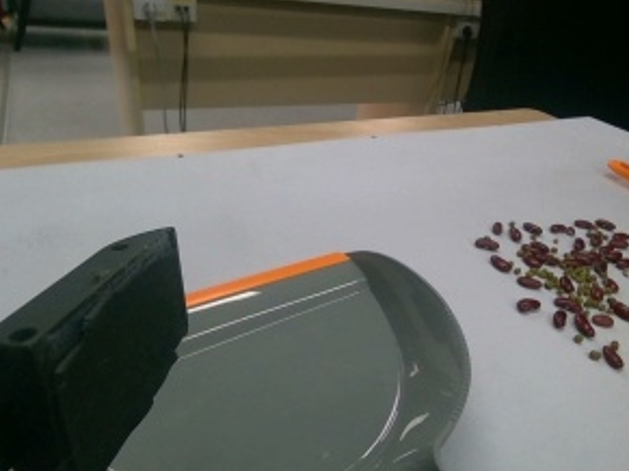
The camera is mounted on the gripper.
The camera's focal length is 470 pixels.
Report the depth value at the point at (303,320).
The camera is separated from the point at (303,320) by 10 inches.
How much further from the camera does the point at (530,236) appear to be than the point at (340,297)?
The camera's distance to the point at (530,236) is greater than its distance to the point at (340,297) by 3 inches.
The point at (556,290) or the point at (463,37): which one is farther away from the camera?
Measured from the camera, the farther of the point at (556,290) and the point at (463,37) is the point at (463,37).
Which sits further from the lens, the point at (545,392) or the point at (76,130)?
Ranking the point at (76,130) and the point at (545,392) by depth, the farther comes out as the point at (76,130).
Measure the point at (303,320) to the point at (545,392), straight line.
As the crow flies, the point at (303,320) to the point at (545,392) is 5 inches.
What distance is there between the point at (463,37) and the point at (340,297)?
The straight-line distance between the point at (463,37) and the point at (340,297) is 71 inches.
